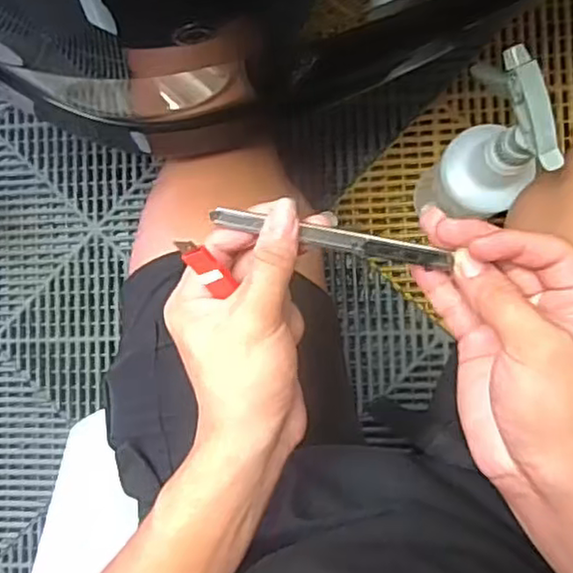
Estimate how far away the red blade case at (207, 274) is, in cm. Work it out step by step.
Edge pixels: (184, 242), (229, 297)
True size across the view ≈ 3.8 cm
Size in the image = √((229 − 184)² + (297 − 242)²) = 71 px
Focal length ≈ 670 px
Distance from the camera = focal length × true size / size in the image = 670 × 3.8 / 71 = 35.9 cm
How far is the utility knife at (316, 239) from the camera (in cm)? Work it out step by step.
Edge pixels: (208, 216), (452, 262)
True size across the view ≈ 13.6 cm
Size in the image = √((452 − 208)² + (262 − 216)²) = 248 px
Distance from the camera = focal length × true size / size in the image = 670 × 13.6 / 248 = 36.7 cm
